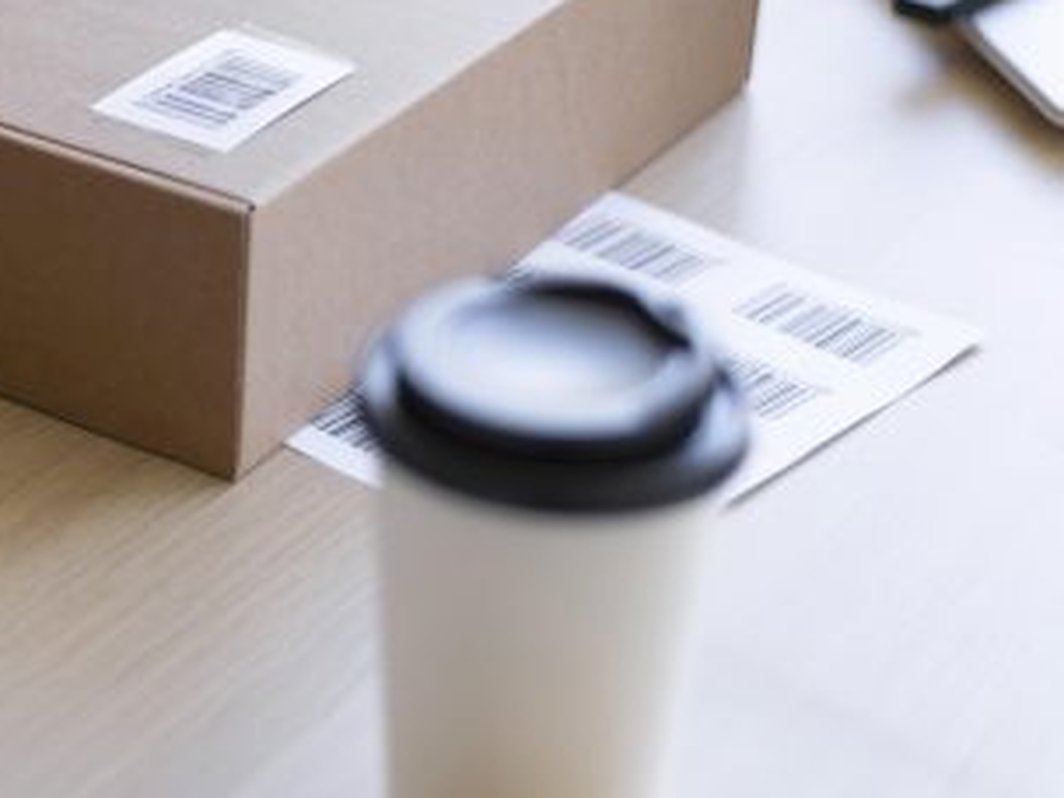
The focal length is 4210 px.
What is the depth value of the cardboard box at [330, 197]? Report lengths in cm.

about 126.0 centimetres

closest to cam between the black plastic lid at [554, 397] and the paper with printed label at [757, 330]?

the black plastic lid

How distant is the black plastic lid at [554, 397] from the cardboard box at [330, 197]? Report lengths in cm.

about 24.5 centimetres

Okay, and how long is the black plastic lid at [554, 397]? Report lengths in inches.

about 3.7 inches

